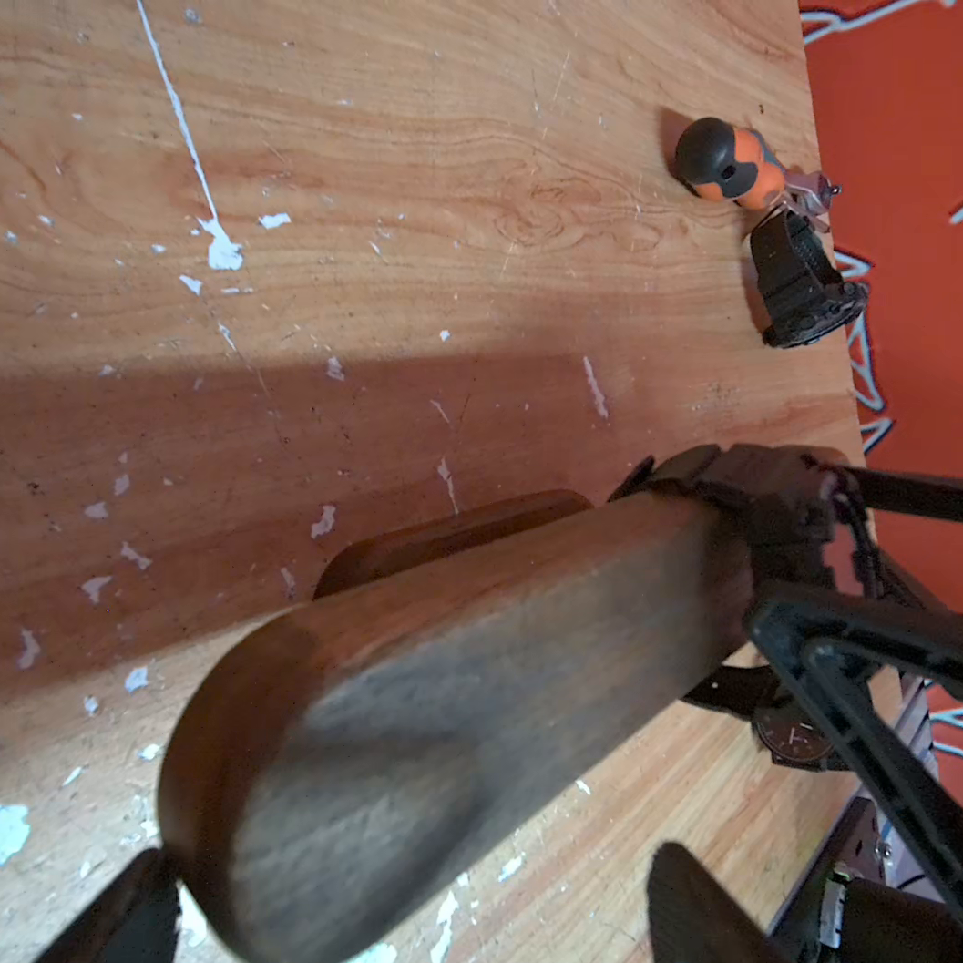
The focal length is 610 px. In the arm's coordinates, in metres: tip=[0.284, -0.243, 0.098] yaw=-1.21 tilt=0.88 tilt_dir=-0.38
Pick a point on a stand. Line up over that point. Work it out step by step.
Stand: pixel (467, 681)
Spot straight below the gripper: (408, 875)
Gap right in the picture: about 0.006 m
Gap up in the picture: about 0.029 m
Picture right, in the arm's axes = (cos(yaw), sin(yaw)) = (cos(-1.21), sin(-1.21)) = (0.353, -0.936)
Picture up, in the arm's axes = (-sin(yaw), cos(yaw)) = (0.936, 0.353)
Move = gap right * picture right + gap up * picture up = 0.006 * (0.353, -0.936) + 0.029 * (0.936, 0.353) = (0.029, 0.005) m
New position = tip + move = (0.284, -0.243) + (0.029, 0.005) = (0.313, -0.238) m
Distance to move = sqrt(0.029^2 + 0.005^2) = 0.029 m
Already lined up (within 0.02 m)? 0.029 >= 0.02, so no
